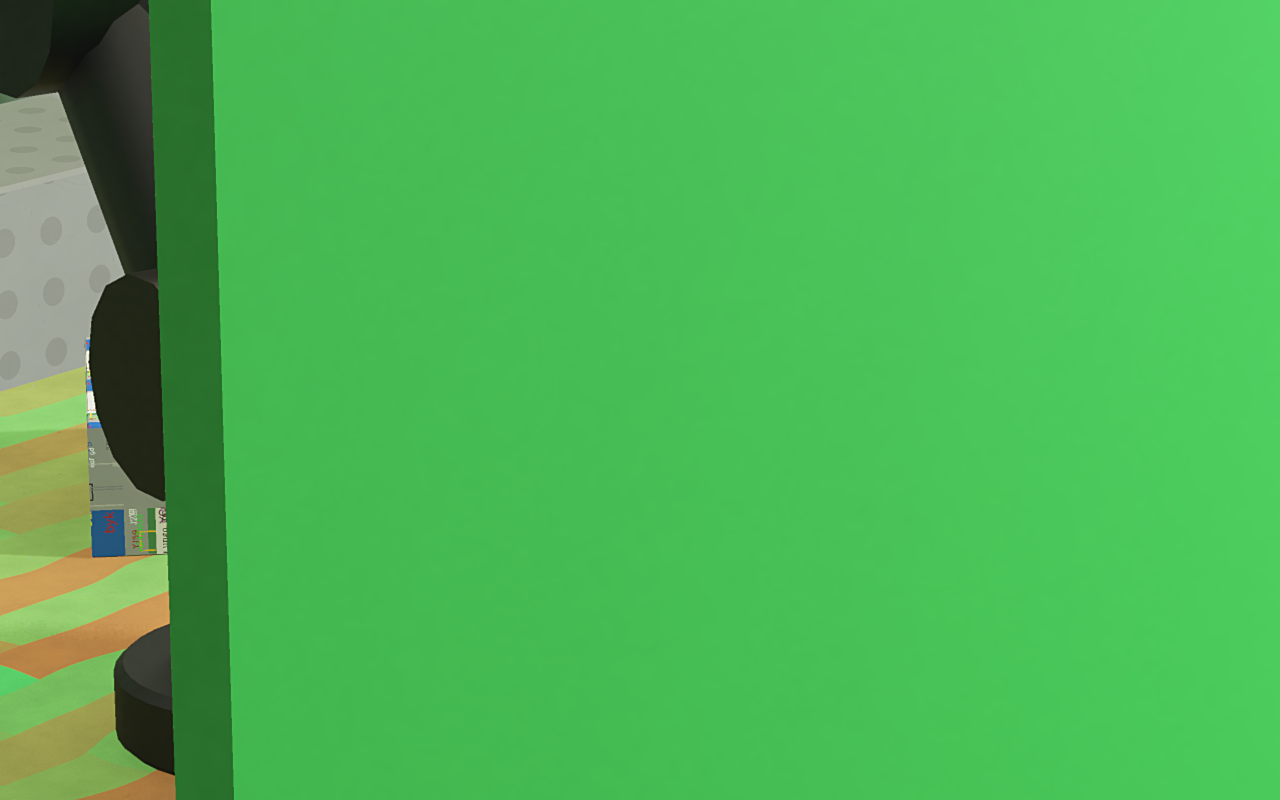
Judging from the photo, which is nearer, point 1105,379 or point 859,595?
point 859,595

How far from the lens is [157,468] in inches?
62.55

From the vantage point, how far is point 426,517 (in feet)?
3.161

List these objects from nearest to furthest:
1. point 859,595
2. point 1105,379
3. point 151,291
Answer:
1. point 859,595
2. point 1105,379
3. point 151,291

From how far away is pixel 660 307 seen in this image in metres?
1.022

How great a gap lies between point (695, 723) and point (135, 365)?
0.573m

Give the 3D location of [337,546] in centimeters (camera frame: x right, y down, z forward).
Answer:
(-7.3, 3.5, 93.9)

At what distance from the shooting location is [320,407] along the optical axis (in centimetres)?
92.5

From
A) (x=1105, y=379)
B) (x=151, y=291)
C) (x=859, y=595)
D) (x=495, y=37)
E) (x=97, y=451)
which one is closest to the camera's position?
(x=495, y=37)

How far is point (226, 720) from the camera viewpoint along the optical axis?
0.923m

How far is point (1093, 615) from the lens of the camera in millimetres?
1229

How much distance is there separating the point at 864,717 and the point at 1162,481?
0.164m

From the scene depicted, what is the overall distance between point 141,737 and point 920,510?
22.49 inches

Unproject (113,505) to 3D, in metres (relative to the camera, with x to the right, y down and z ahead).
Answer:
(-0.253, 0.051, 1.867)

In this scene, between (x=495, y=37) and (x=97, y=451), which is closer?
(x=495, y=37)

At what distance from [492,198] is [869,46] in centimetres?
15.9

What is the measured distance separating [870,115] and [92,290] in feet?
7.142

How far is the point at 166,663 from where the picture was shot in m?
1.643

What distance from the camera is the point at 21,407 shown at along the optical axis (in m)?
2.107

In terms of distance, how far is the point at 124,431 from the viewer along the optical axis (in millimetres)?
1606

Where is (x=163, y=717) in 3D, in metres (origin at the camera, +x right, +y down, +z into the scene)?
(-0.197, 0.131, 1.606)

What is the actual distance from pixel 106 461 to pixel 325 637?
936 millimetres

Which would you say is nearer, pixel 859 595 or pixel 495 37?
pixel 495 37
